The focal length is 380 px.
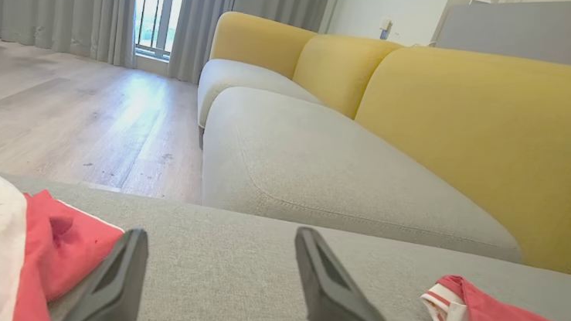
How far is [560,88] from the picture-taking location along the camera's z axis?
0.888 meters

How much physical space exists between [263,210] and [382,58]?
1307 millimetres

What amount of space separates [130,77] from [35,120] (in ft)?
5.226

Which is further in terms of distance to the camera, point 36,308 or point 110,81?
point 110,81

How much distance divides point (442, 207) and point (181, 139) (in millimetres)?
1393

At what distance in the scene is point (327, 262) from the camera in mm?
92

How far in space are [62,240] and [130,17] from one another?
11.654ft

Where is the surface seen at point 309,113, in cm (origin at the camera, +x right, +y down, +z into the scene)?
(7.3, -14.9, 128.3)

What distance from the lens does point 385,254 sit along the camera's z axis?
1.393ft

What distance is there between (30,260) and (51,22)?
3.755 meters

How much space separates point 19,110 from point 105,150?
0.541 m

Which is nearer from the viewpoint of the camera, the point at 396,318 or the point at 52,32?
the point at 396,318

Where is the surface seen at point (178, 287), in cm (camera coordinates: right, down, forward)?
(-7.6, 9.1, 25.5)

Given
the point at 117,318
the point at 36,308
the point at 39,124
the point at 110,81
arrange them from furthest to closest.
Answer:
1. the point at 110,81
2. the point at 39,124
3. the point at 36,308
4. the point at 117,318

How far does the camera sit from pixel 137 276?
84 millimetres

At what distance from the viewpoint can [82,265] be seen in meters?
0.220

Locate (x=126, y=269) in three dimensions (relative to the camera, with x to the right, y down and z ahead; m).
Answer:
(-0.035, 0.024, 0.078)

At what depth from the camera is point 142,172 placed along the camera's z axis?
52.80 inches

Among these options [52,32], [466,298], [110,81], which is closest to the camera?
[466,298]

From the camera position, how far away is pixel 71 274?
0.211 m

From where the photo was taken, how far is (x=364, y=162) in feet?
2.794

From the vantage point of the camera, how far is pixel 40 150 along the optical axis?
49.36 inches
